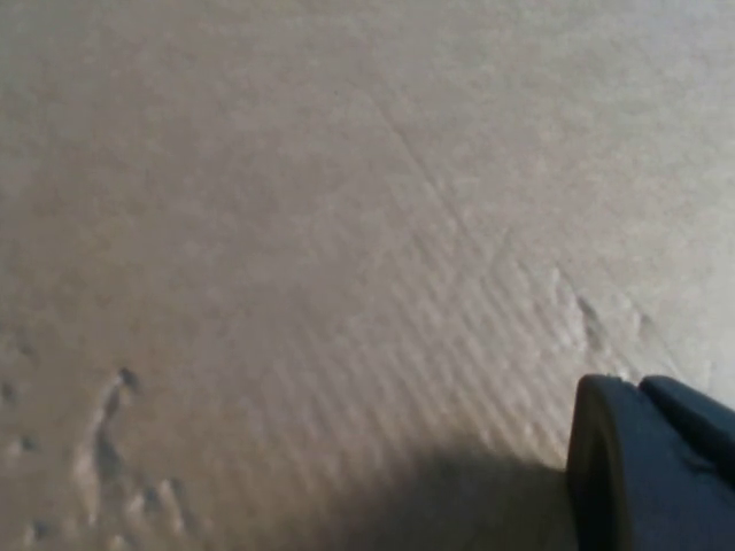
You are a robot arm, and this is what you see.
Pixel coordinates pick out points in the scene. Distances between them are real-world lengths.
What is the Euclidean distance between the point at (141, 460) and the point at (724, 189)?
15.0 cm
So how far away from us is the point at (535, 171) in this picture?
15.4 cm
How far is the point at (244, 66) from where the picture was taken?
14.1 cm
If you measured straight from the point at (279, 448) to the point at (255, 24) with a ruler, what would you get?
9.2 cm
Q: distance between the point at (627, 52) and the point at (535, 171)?
6.2 cm
